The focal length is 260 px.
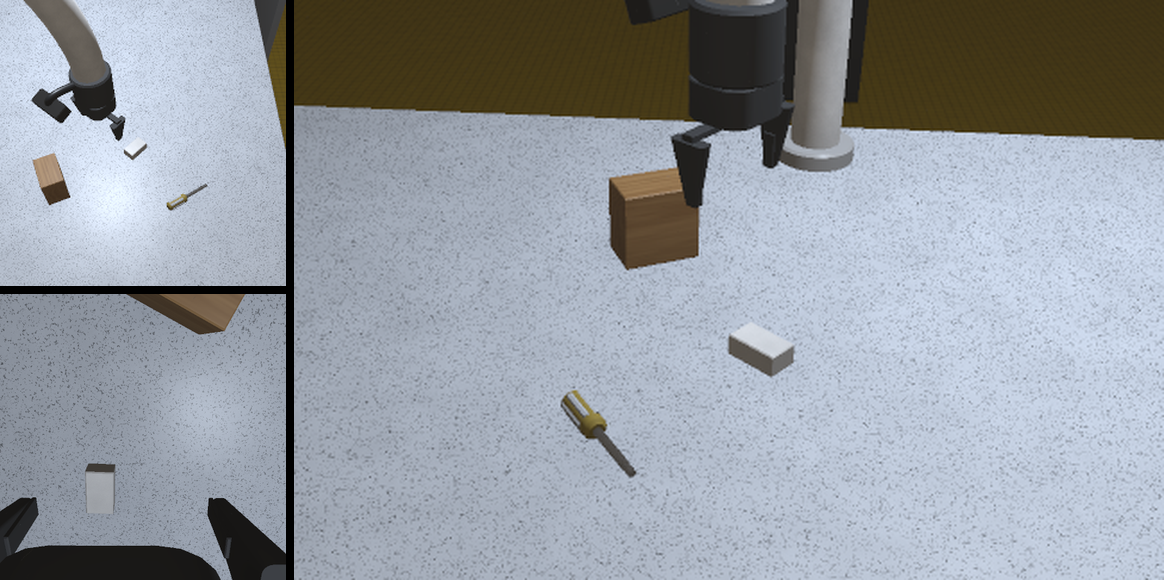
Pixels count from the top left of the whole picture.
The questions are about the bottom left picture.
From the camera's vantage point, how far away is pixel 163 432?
0.259 m

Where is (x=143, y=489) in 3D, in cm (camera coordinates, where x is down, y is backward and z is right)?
(5.6, -28.0, 0.1)

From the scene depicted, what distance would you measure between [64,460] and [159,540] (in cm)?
14.3

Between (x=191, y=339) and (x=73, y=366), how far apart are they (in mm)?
108

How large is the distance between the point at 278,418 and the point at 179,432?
9.7 cm

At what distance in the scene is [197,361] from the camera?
23.6cm

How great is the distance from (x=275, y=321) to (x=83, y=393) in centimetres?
18.1

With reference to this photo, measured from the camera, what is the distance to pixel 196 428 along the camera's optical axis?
0.846ft

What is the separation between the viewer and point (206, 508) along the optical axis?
289mm

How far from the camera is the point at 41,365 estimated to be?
23.6cm

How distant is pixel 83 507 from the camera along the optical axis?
11.31 inches

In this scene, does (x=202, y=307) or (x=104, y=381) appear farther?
(x=104, y=381)

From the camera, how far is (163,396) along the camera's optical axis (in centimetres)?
24.7

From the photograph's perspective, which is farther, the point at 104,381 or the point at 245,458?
the point at 245,458

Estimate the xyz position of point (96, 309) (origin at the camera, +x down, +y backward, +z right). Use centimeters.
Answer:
(-10.8, -22.1, -3.9)

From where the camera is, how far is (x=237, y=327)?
22.7cm
